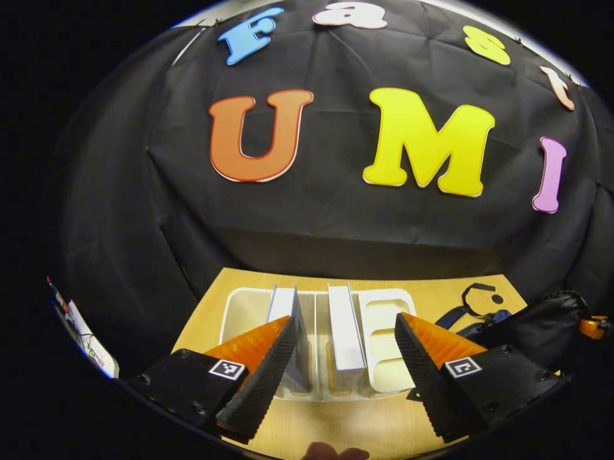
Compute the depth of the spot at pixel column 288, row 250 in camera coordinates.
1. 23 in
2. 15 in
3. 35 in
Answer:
1
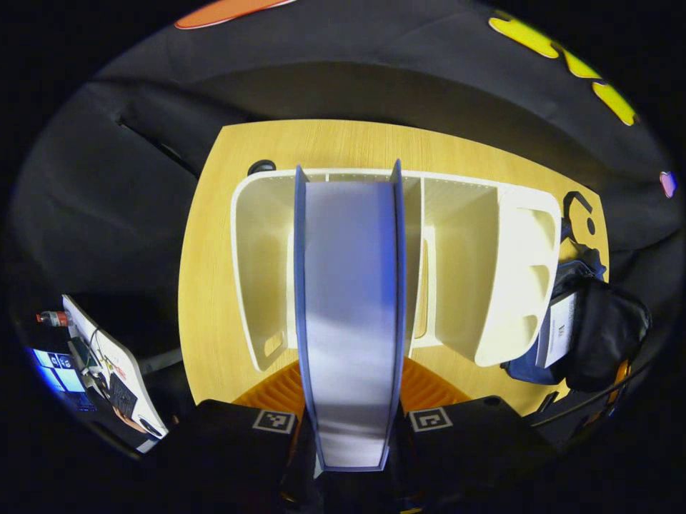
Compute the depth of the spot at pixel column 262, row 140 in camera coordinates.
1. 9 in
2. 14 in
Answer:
2
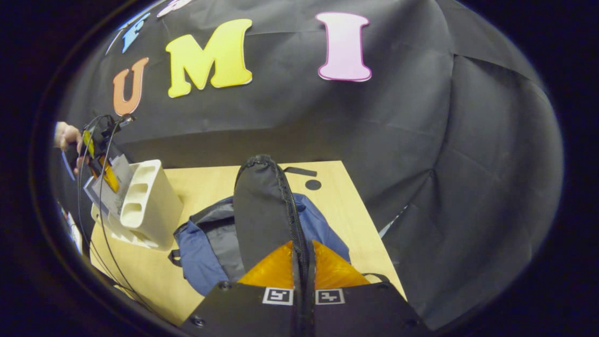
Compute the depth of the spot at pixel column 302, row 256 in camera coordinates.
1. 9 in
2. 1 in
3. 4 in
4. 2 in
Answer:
3
